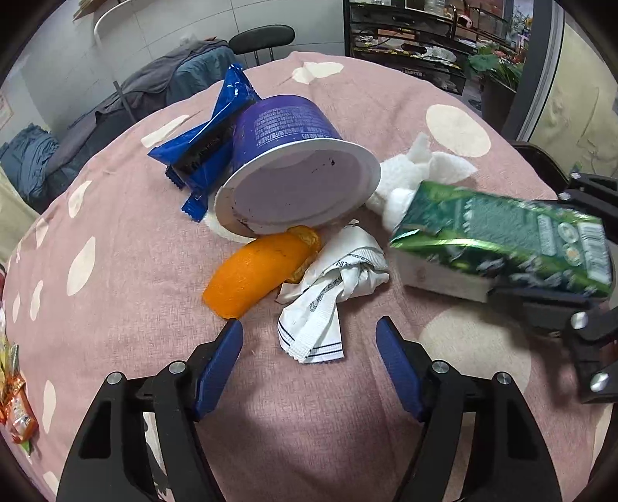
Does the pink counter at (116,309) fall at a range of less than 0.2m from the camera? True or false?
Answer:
true
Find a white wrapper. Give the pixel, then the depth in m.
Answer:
(328,294), 0.124m
